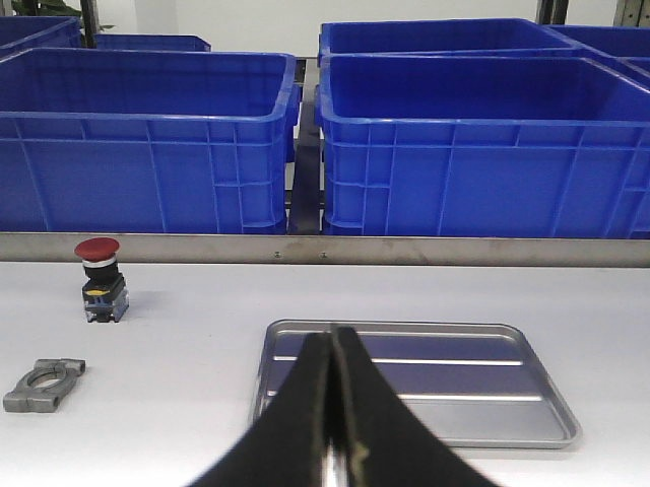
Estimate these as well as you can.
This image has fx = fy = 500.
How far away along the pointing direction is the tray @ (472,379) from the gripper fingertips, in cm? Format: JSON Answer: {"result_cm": 24.8}
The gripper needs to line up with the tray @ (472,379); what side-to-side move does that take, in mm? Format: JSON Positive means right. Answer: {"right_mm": 119}
